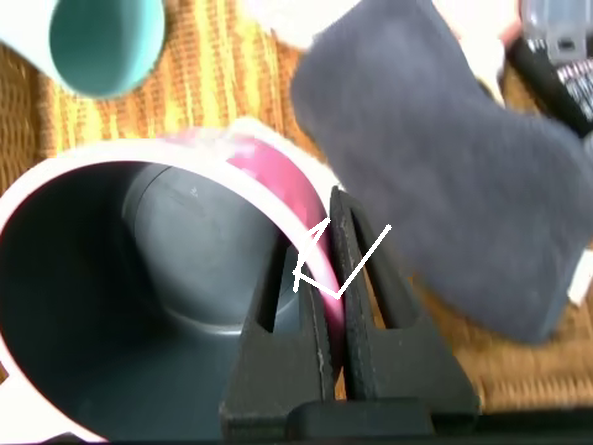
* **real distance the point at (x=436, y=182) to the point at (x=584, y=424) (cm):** 15.4
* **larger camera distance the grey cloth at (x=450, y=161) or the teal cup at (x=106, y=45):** teal cup
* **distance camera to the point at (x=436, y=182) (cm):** 17.5
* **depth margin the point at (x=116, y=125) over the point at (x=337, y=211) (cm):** 17.7
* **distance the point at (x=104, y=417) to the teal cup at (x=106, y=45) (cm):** 24.5
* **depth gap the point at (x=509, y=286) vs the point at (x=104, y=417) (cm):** 10.1
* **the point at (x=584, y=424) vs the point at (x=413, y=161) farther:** point at (x=584, y=424)
